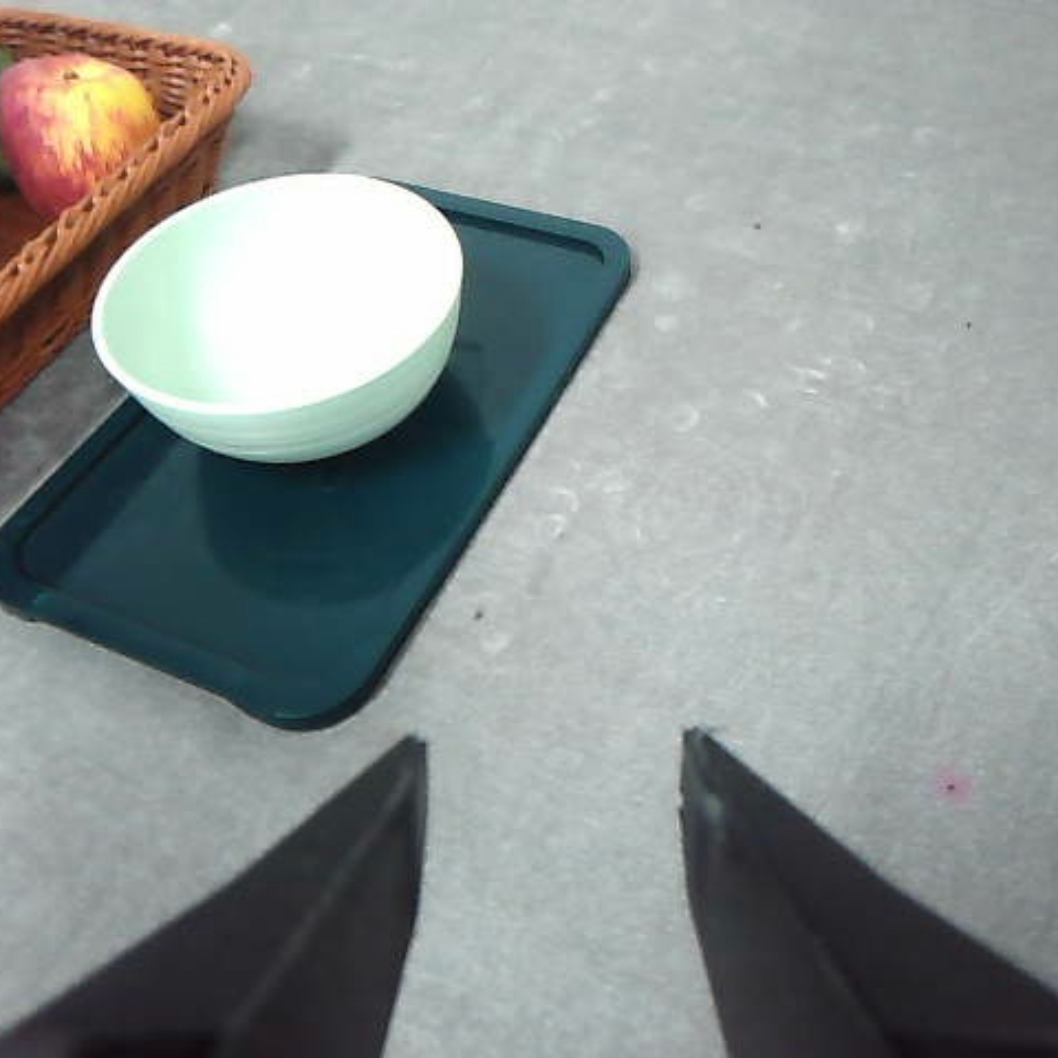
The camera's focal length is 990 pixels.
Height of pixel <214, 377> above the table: 2.0 centimeters
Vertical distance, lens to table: 29.1 centimeters
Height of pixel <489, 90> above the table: 0.0 centimeters
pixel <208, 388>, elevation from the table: 2.0 centimeters
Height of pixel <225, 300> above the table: 3.2 centimeters
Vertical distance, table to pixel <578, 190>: 0.0 centimeters
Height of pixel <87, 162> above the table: 5.6 centimeters
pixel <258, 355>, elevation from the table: 1.6 centimeters
